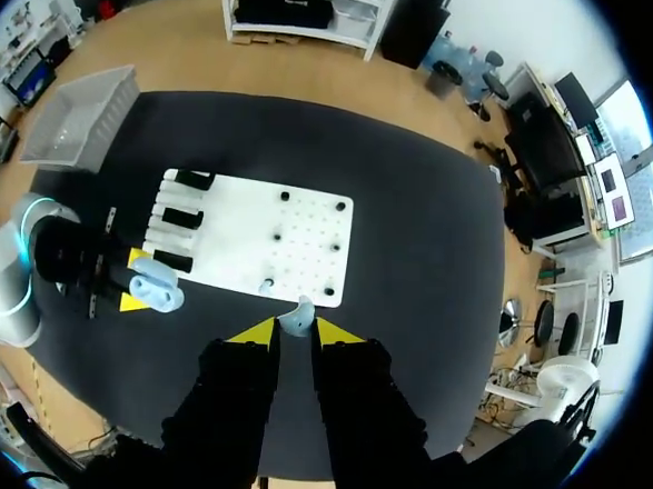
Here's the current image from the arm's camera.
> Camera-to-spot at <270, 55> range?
127.0 cm
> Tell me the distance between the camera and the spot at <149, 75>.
105.2 cm
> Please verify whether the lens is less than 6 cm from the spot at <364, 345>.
No
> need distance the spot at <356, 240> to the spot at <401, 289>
10.2 cm
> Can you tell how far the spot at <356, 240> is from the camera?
34.1 cm
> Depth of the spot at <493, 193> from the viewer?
42.7 cm
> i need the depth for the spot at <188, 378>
25.7 cm
